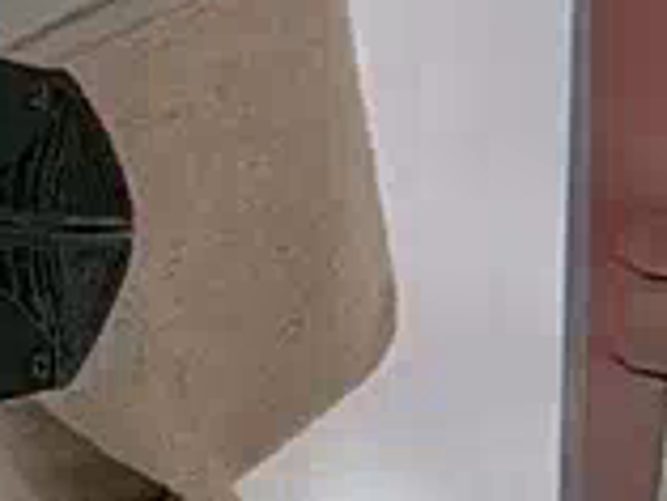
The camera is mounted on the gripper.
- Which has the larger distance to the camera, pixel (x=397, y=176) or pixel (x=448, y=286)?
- Pixel (x=448, y=286).
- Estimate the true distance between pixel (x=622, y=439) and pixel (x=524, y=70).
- 378.4 centimeters.
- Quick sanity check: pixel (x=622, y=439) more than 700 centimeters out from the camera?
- Nope.
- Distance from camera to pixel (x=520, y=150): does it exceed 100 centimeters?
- Nope.
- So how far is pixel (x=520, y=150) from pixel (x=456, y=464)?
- 21.4 centimeters.
